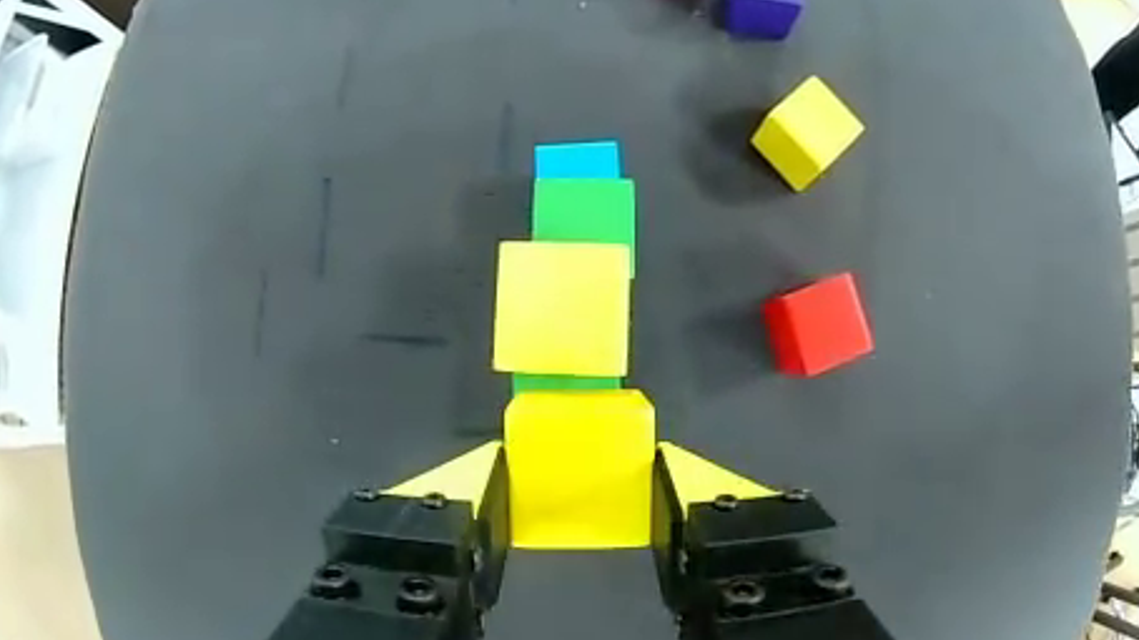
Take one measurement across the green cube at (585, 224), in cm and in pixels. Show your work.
True span ≈ 2.9 cm
Edges: (533, 224), (633, 224)
Apparent span = 633 - 533 = 100 px
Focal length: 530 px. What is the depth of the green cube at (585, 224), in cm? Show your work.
Distance from the camera = focal length * true span / apparent span = 530 * 2.9 / 100 = 15.4 cm
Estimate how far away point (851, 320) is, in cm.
17.3
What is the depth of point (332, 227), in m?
0.220
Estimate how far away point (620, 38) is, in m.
0.231
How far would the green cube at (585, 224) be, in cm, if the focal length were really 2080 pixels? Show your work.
Distance from the camera = focal length * true span / apparent span = 2080 * 2.9 / 100 = 60.3 cm
